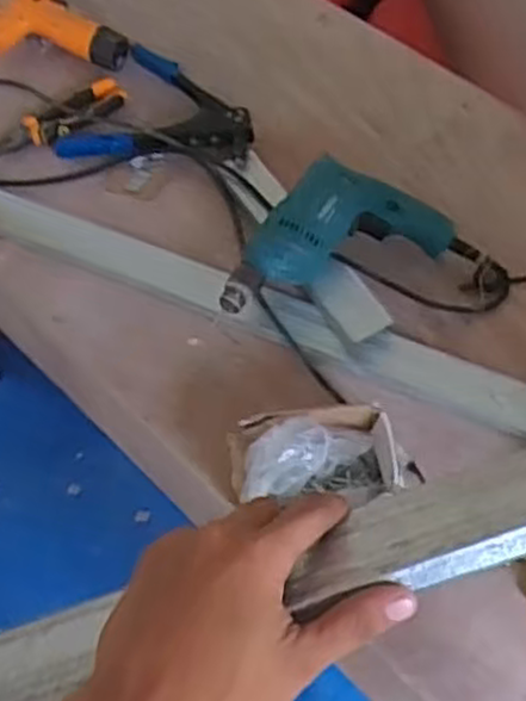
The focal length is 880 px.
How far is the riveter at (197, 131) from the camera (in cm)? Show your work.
Edge pixels: (58, 140), (253, 142)
True size ≈ 25.0 cm
Apparent size = sqrt((253 - 58)^2 + (142 - 140)^2) = 195 px
Depth = focal length * true size / apparent size = 880 * 25.0 / 195 = 112.8 cm
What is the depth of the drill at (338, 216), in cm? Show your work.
Edge pixels: (224, 310), (475, 249)
True size ≈ 27.2 cm
Apparent size = sqrt((475 - 224)^2 + (310 - 249)^2) = 258 px
Depth = focal length * true size / apparent size = 880 * 27.2 / 258 = 92.8 cm
